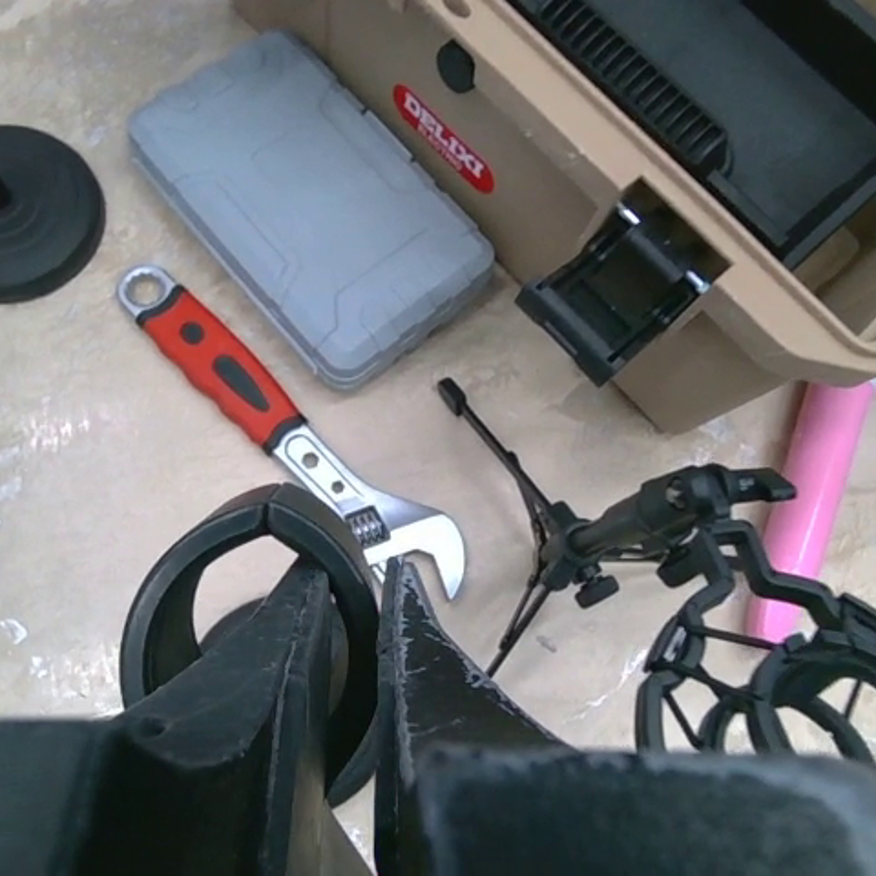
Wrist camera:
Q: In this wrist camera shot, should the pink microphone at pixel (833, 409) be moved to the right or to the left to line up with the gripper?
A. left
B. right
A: A. left
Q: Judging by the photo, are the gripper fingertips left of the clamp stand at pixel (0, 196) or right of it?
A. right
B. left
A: A. right
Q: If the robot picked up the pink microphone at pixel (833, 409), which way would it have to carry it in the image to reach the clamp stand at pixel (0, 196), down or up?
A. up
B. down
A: A. up
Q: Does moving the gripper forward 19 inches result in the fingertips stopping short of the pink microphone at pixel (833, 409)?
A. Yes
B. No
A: B. No
